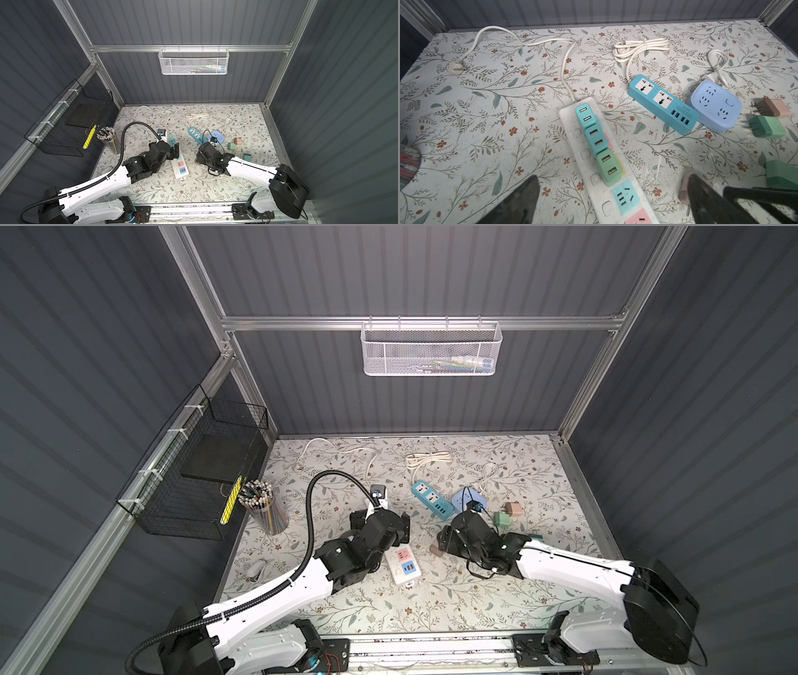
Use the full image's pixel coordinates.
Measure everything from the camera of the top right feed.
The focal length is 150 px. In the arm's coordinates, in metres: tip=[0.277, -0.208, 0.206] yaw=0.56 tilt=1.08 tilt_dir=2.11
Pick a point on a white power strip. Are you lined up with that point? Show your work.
White power strip: pixel (569, 117)
Where the gripper would land if lowered vertically: (606, 200)
Error right in the picture ~ -0.076 m
Error up in the picture ~ 0.130 m
Picture right, in the arm's axes = (cos(yaw), sin(yaw)) = (cos(0.56), sin(0.56)) = (0.847, 0.531)
Picture up, in the arm's axes = (-sin(yaw), cos(yaw)) = (-0.531, 0.847)
Move = error right * picture right + error up * picture up = -0.076 * (0.847, 0.531) + 0.130 * (-0.531, 0.847) = (-0.133, 0.070) m
New position = tip + move = (0.277, -0.208) + (-0.133, 0.070) = (0.144, -0.138) m
Distance to move = sqrt((-0.133)**2 + 0.070**2) = 0.150 m
Lined up (within 0.02 m)? 0.150 >= 0.02, so no
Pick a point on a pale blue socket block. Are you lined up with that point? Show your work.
Pale blue socket block: pixel (715, 106)
Where the gripper would land if lowered vertically: (606, 200)
Error right in the picture ~ 0.236 m
Error up in the picture ~ 0.161 m
Picture right, in the arm's axes = (cos(yaw), sin(yaw)) = (cos(0.56), sin(0.56)) = (0.847, 0.531)
Picture up, in the arm's axes = (-sin(yaw), cos(yaw)) = (-0.531, 0.847)
Move = error right * picture right + error up * picture up = 0.236 * (0.847, 0.531) + 0.161 * (-0.531, 0.847) = (0.114, 0.262) m
New position = tip + move = (0.277, -0.208) + (0.114, 0.262) = (0.391, 0.054) m
Distance to move = sqrt(0.114**2 + 0.262**2) = 0.286 m
Lined up (within 0.02 m)? 0.286 >= 0.02, so no
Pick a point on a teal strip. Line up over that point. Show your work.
Teal strip: pixel (662, 106)
Where the gripper would land if lowered vertically: (606, 200)
Error right in the picture ~ 0.119 m
Error up in the picture ~ 0.159 m
Picture right, in the arm's axes = (cos(yaw), sin(yaw)) = (cos(0.56), sin(0.56)) = (0.847, 0.531)
Picture up, in the arm's axes = (-sin(yaw), cos(yaw)) = (-0.531, 0.847)
Move = error right * picture right + error up * picture up = 0.119 * (0.847, 0.531) + 0.159 * (-0.531, 0.847) = (0.016, 0.198) m
New position = tip + move = (0.277, -0.208) + (0.016, 0.198) = (0.293, -0.010) m
Distance to move = sqrt(0.016**2 + 0.198**2) = 0.199 m
Already lined up (within 0.02 m)? 0.199 >= 0.02, so no
